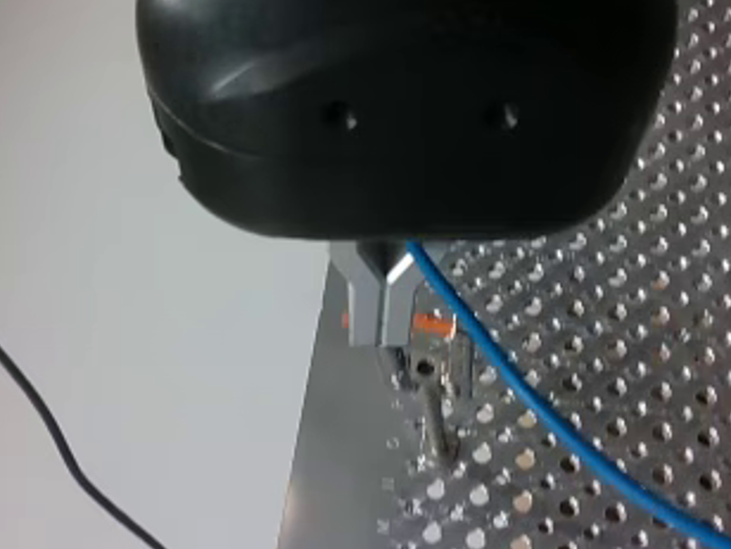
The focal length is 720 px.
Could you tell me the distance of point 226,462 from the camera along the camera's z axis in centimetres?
37.2

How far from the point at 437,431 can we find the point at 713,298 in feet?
0.523

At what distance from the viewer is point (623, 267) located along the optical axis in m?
0.382

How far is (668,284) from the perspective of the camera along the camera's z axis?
14.77 inches

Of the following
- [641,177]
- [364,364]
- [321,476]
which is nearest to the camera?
[321,476]

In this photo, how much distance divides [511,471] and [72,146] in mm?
348

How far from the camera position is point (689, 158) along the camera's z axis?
40.5 centimetres

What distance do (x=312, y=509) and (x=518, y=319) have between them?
0.142m

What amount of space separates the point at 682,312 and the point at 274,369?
210 mm

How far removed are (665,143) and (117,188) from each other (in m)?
0.329

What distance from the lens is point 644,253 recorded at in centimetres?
38.4

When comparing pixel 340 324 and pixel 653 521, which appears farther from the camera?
pixel 340 324

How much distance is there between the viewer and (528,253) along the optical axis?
1.289ft

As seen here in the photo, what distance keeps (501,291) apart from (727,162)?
14.1 centimetres

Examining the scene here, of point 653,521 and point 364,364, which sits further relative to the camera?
point 364,364

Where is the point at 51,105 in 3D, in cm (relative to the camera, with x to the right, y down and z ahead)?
(-22.0, -11.8, 49.9)

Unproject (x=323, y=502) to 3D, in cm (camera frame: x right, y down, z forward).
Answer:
(-2.0, 11.1, 34.8)

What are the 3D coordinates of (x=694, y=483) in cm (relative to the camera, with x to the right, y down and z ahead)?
(14.7, 9.4, 33.1)

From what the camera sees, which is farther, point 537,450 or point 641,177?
point 641,177

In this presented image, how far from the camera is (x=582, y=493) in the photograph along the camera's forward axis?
335 mm

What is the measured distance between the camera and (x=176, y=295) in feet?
1.378

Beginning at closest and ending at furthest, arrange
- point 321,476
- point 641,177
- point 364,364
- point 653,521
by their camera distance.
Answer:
point 653,521, point 321,476, point 364,364, point 641,177

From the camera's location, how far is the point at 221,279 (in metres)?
0.419
